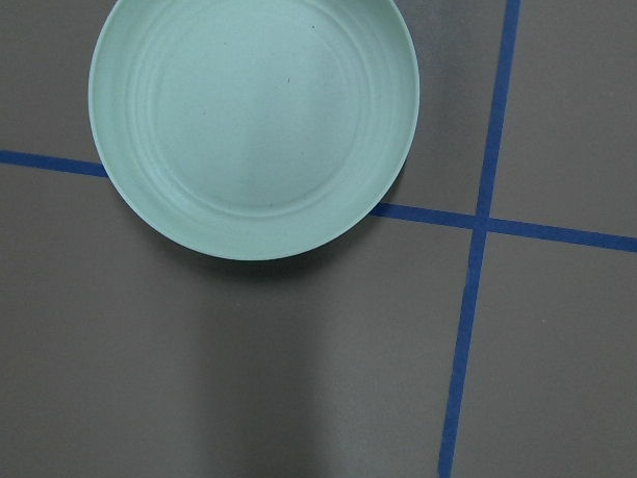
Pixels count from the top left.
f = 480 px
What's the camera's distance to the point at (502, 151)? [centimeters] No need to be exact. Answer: 35 cm
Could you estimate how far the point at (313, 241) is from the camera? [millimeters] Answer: 332 mm
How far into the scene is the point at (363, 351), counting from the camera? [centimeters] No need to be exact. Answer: 35 cm
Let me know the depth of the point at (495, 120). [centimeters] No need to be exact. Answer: 35 cm
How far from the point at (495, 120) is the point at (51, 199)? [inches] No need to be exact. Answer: 13 in
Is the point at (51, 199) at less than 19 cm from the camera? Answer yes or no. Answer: no
